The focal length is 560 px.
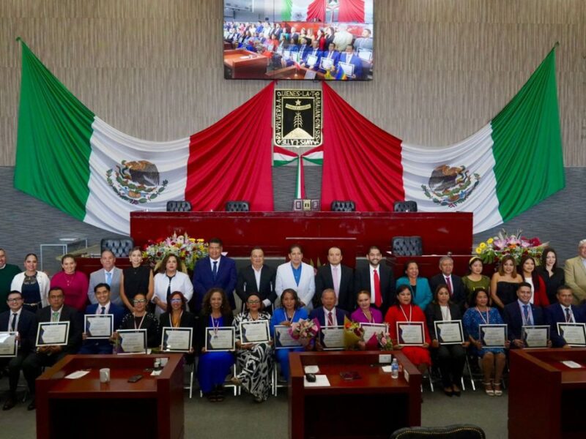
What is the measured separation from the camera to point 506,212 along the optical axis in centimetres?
1110

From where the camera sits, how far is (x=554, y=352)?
4.70 m

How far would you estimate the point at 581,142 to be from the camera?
11.3 metres

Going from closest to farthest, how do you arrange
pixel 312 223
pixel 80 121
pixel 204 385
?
pixel 204 385, pixel 312 223, pixel 80 121

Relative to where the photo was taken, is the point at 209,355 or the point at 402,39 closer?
the point at 209,355

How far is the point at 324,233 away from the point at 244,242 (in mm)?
1294

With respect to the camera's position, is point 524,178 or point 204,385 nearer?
point 204,385

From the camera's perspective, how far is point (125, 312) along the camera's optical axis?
6502mm

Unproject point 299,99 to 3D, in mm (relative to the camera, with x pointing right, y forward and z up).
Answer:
(138, 11109, 2386)

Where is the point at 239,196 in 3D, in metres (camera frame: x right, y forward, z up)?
(-1.05, 10.93, 0.45)

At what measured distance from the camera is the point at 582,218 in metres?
11.4

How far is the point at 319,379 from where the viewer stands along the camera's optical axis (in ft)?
13.7

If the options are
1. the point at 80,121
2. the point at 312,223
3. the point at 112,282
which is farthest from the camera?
the point at 80,121

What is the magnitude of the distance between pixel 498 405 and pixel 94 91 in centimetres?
909

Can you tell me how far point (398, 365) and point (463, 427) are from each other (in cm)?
158

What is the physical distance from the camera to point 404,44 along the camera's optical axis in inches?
440

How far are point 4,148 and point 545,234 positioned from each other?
10.9m

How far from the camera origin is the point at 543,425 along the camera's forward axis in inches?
160

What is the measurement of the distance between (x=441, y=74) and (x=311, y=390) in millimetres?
8816

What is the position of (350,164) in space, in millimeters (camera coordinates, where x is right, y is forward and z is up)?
(1129, 11010, 1086)

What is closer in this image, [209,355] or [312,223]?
[209,355]

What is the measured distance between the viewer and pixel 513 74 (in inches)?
442

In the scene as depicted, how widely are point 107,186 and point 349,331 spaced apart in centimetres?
707
